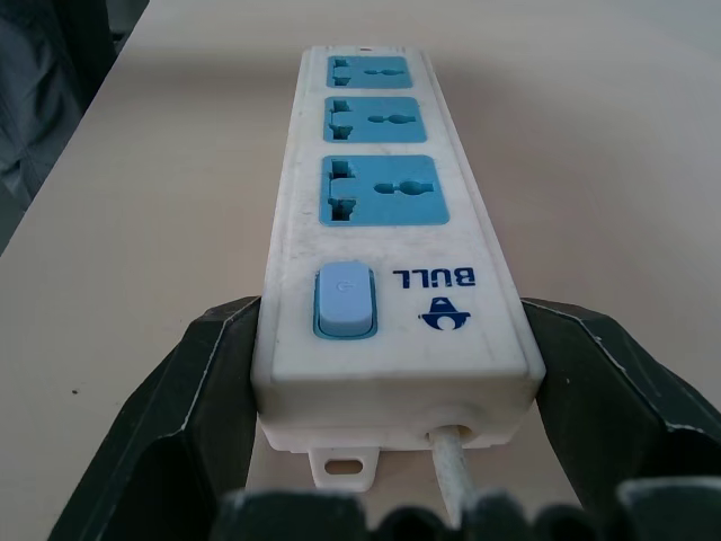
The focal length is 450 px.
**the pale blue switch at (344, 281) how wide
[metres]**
0.010 metres

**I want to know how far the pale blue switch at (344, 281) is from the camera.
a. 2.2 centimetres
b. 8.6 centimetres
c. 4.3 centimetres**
b.

